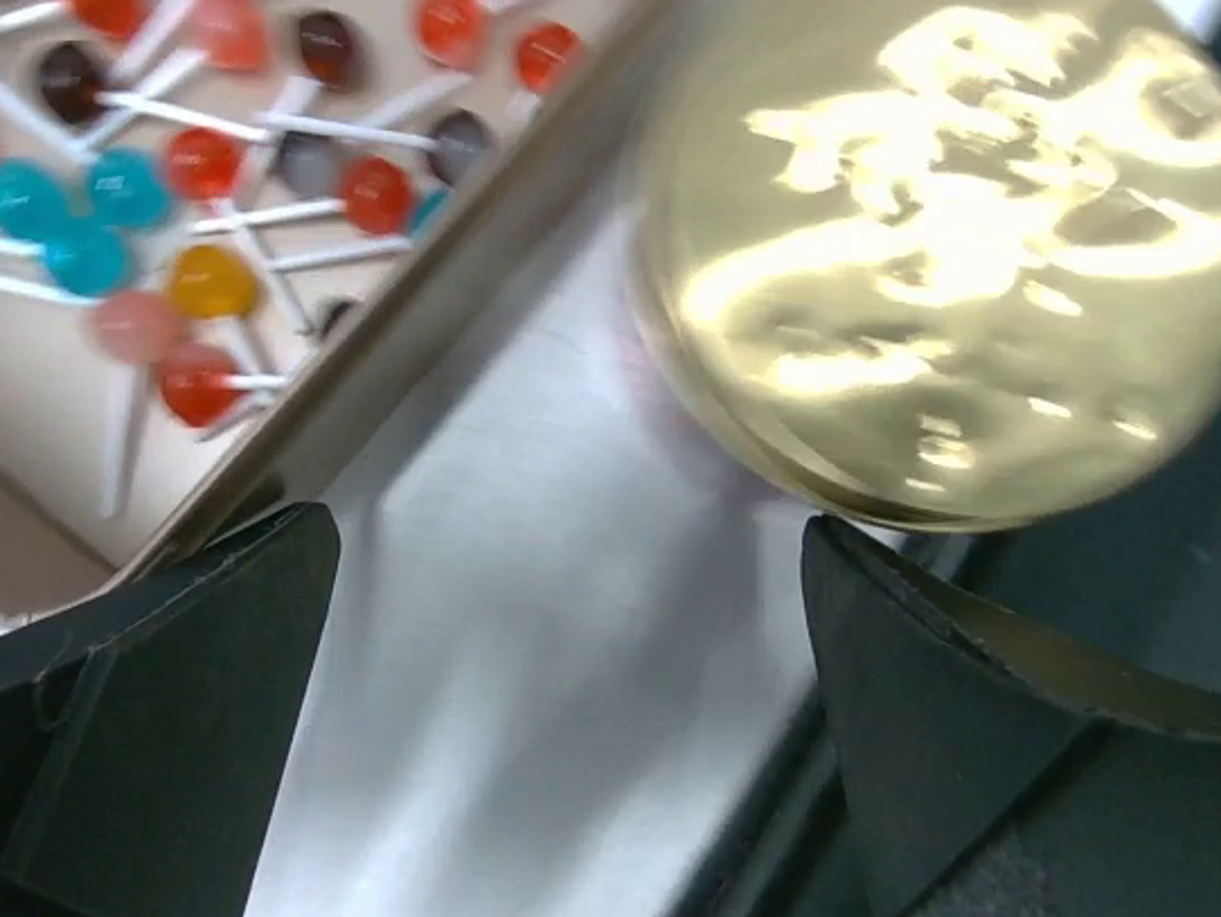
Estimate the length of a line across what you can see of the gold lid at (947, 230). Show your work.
Actual size ≈ 8.2 cm
Edges: (731, 14), (1170, 454)
Apparent size = √((1170 − 731)² + (454 − 14)²) = 622 px
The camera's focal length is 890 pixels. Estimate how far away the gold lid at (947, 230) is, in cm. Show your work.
Depth = focal length × actual size / apparent size = 890 × 8.2 / 622 = 11.7 cm
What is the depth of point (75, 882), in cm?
7.7
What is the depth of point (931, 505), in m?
0.111
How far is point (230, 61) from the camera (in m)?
0.169
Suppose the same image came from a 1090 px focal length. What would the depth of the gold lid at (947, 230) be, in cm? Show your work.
Depth = focal length × actual size / apparent size = 1090 × 8.2 / 622 = 14.4 cm
